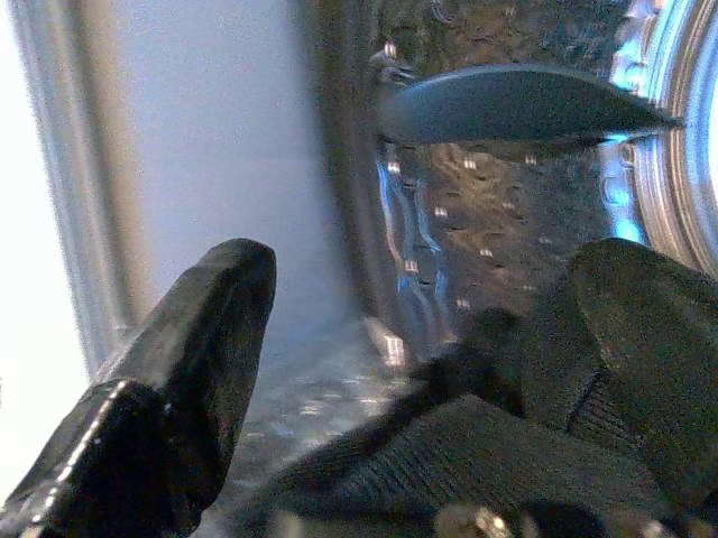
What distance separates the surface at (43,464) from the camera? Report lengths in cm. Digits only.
5

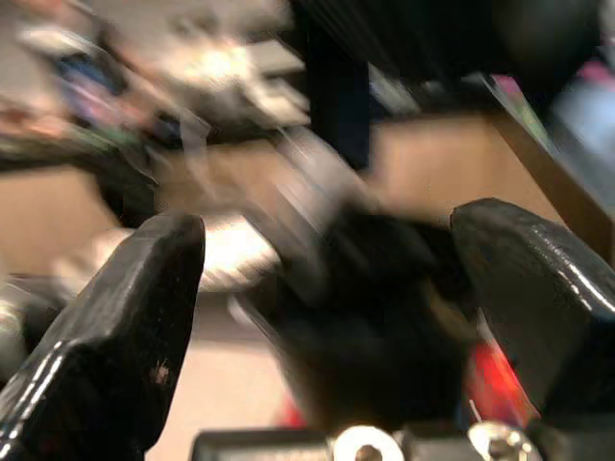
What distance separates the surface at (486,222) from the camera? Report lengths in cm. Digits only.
8

